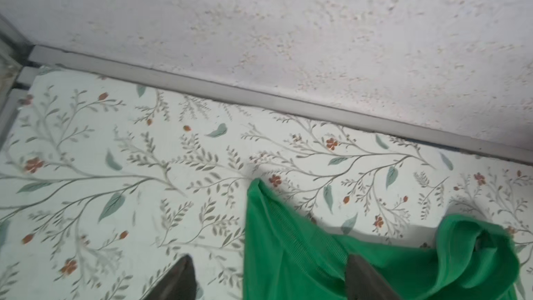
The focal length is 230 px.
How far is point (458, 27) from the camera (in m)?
0.214
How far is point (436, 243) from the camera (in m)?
0.296
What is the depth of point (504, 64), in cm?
25.2
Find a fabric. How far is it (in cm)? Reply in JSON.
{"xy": [453, 282], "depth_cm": 28.0}
